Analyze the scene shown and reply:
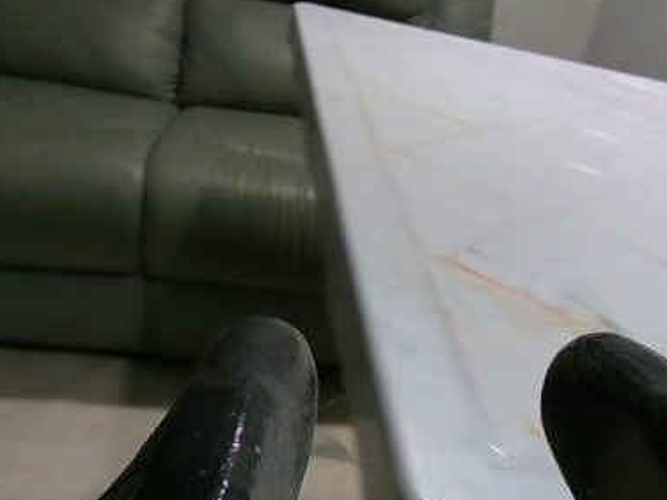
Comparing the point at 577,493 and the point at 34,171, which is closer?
the point at 577,493

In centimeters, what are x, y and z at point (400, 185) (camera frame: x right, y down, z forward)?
(3.9, -3.7, 41.2)

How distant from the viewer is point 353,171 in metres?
0.419

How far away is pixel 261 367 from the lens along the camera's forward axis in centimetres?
8.1

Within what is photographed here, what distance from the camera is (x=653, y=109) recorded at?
763mm

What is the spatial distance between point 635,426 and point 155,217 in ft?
3.283

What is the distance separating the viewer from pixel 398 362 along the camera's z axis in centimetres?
25.4

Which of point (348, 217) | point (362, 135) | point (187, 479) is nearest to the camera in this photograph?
point (187, 479)

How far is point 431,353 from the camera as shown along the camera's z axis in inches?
10.32

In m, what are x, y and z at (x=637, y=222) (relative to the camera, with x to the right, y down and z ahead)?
(0.188, -0.017, 0.432)

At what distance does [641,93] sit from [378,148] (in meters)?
0.485

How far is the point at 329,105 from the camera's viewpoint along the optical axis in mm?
525

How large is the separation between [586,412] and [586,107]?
0.670m

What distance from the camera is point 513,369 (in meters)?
0.260

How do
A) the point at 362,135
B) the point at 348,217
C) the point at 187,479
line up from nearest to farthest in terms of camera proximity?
the point at 187,479 → the point at 348,217 → the point at 362,135

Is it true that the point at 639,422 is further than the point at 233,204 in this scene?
No

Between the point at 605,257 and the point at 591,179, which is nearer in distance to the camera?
the point at 605,257

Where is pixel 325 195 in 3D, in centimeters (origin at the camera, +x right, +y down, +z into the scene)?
(-0.4, -3.1, 41.5)

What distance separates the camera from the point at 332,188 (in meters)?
0.397

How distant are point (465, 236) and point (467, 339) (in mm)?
100

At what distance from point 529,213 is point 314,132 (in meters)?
0.164

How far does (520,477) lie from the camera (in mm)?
207

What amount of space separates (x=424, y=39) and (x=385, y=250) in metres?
0.519
